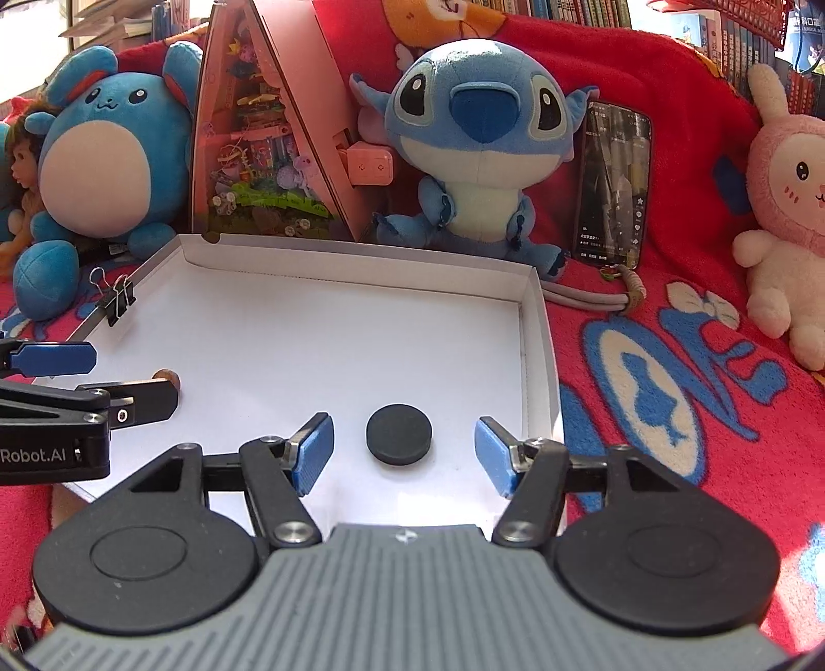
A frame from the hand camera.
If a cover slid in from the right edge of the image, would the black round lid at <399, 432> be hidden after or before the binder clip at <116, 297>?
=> Before.
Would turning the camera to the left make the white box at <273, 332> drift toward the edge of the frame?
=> No.
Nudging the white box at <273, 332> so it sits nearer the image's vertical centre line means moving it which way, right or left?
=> Right.
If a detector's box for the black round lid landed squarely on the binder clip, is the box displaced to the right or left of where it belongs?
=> Left.
